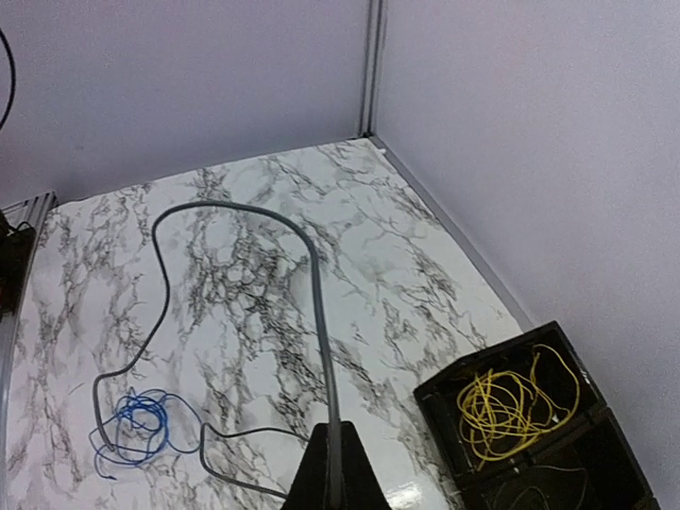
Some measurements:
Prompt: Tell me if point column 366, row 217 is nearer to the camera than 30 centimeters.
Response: nope

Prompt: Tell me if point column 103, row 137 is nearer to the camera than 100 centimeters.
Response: yep

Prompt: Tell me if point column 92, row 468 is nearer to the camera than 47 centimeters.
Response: yep

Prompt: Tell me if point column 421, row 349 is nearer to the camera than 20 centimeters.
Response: nope

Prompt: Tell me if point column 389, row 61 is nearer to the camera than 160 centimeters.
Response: yep

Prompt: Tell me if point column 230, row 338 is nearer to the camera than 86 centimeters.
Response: yep

